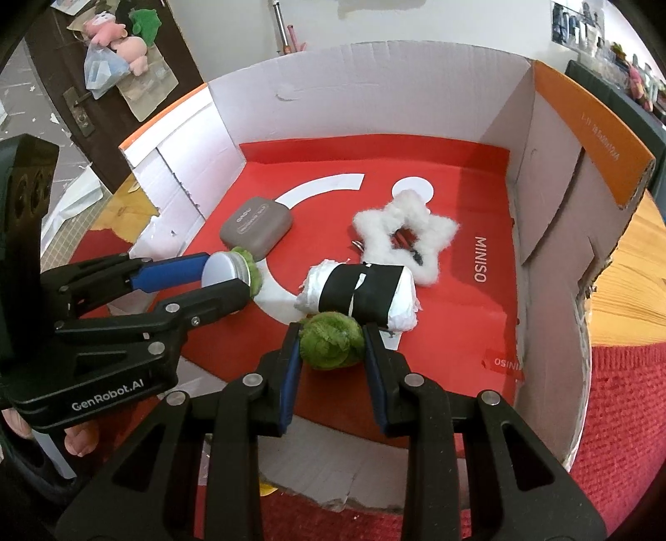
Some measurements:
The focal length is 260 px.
Compared with the spot now at the image centre, does the cardboard box near <456, 100> slip out of the picture earlier or later when the camera turns right?
later
Where would you grab the cardboard box near <456, 100>, its left or right side, to pull it out toward the nearest side edge of the image?
right
